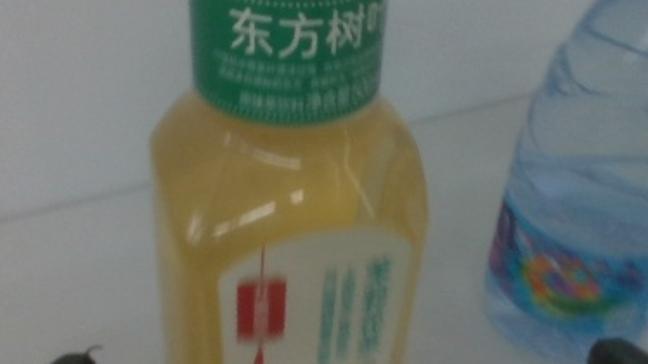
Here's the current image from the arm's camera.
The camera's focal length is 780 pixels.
- Is it point column 522, row 78 or point column 463, row 342 that's closer to the camera?
- Point column 463, row 342.
- Checking: how far is point column 522, row 78 from point column 226, row 51 (m)?
- 0.356 m.
- Which lies at a shorter distance from the camera: point column 295, row 297 or point column 491, row 33?
- Point column 295, row 297.
- How far into the scene is point column 201, row 65, counting from the camera (m)?
- 0.157 m.
- What distance separates point column 226, row 51 from the camera (m)?
- 0.150 m.
- Q: distance between point column 279, row 71 and point column 463, row 342 (m)?
- 0.192 m.
- distance point column 201, row 65 and point column 491, row 33
Measure in m.
- 0.315 m.
- Is point column 279, row 71 less than 0.3 m away from where the picture was taken? True or false?
- True.
